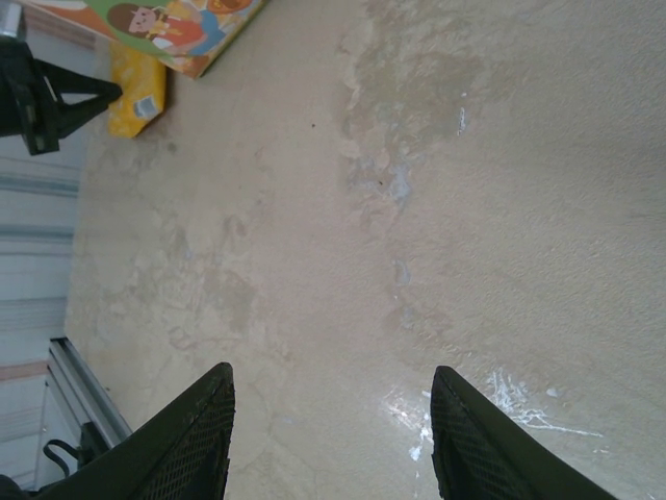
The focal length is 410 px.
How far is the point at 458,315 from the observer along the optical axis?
0.19 metres

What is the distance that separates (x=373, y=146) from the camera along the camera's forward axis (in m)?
0.22

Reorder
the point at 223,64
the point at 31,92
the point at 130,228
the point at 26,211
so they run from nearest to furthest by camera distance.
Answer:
the point at 223,64
the point at 31,92
the point at 130,228
the point at 26,211

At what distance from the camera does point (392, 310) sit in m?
0.21

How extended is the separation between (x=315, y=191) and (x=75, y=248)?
1.601 feet

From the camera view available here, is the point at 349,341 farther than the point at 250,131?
No

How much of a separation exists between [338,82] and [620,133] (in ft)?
0.49

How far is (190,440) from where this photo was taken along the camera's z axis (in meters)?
0.07

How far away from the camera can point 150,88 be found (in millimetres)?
382

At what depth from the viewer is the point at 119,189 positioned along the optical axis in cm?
47.6

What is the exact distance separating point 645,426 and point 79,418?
2.081 ft

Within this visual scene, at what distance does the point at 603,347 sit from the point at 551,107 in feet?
0.31

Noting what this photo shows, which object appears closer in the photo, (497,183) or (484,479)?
(484,479)

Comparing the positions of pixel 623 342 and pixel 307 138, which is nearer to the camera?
pixel 623 342

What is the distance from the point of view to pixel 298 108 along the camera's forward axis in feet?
0.87

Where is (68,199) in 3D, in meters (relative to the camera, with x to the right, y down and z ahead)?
(-0.409, -0.075, 0.634)

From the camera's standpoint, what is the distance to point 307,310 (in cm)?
25.5

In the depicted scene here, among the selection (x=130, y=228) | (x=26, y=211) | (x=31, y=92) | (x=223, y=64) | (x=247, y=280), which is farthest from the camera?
(x=26, y=211)

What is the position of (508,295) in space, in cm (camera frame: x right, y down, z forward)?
(7.5, 2.0, 17.2)

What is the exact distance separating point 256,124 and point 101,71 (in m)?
0.37

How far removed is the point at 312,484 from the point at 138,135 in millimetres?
381

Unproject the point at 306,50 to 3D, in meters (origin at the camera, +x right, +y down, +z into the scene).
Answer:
(-0.015, -0.126, 0.262)

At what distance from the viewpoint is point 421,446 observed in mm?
198
